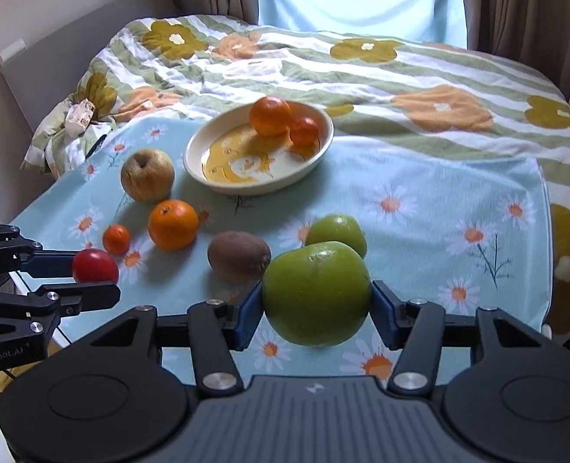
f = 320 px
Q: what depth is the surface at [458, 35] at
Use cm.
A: 119.2
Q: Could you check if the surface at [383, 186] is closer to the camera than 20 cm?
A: no
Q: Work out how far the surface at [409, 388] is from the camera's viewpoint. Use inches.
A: 2.2
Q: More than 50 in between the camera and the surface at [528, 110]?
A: no
